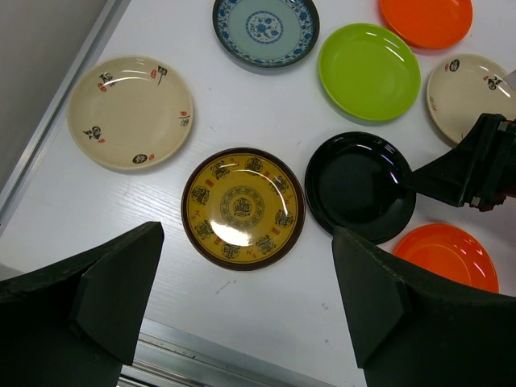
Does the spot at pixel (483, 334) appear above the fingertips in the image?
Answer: No.
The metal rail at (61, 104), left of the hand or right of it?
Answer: Looks like left.
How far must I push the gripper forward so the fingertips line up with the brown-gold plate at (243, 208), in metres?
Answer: Approx. 0.158 metres.
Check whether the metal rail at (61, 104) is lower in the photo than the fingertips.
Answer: No.
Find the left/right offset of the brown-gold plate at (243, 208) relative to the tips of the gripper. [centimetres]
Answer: About 1.3 centimetres left.
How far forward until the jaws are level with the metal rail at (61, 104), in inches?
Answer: Approximately 10.5 inches.
